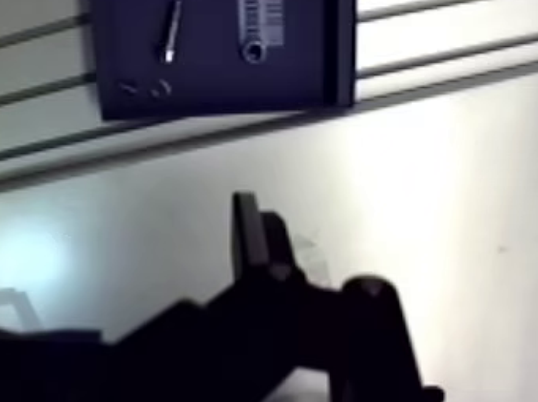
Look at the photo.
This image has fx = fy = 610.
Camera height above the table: 492 mm
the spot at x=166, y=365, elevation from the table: 418 mm
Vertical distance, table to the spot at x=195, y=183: 0 mm
